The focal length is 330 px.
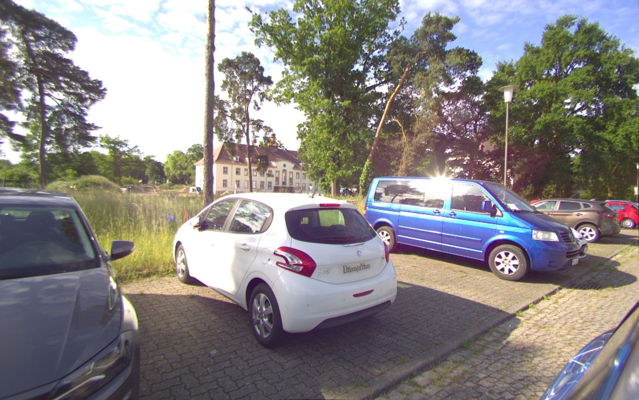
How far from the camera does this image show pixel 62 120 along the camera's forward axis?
38158mm

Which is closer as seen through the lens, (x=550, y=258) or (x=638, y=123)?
(x=550, y=258)

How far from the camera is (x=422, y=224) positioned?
307 inches

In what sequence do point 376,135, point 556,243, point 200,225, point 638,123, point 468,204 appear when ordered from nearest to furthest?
1. point 200,225
2. point 556,243
3. point 468,204
4. point 376,135
5. point 638,123

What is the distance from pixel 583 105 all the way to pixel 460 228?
180ft

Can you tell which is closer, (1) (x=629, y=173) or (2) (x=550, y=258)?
(2) (x=550, y=258)

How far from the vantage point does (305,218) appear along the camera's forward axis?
3472mm

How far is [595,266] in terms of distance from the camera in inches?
304

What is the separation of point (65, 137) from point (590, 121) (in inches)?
2823

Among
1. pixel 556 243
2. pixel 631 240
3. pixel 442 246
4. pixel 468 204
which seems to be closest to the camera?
pixel 556 243

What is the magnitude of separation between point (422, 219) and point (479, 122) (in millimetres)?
43768

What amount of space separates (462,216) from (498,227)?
756mm

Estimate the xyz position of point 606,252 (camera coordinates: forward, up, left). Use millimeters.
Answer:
(9814, -1608, -8648)

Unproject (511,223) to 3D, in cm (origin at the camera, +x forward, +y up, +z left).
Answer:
(637, -51, -377)

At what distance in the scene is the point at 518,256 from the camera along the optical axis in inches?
249

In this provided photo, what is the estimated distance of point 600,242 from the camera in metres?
12.2

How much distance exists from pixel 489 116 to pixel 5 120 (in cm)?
5883

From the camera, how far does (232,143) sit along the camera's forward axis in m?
50.7

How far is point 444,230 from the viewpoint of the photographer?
738 centimetres

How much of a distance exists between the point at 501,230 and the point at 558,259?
1.01m

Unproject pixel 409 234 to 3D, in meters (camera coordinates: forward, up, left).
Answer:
(8.09, -0.90, -2.30)

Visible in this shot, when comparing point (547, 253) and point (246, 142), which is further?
point (246, 142)

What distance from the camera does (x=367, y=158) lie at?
37.4 m
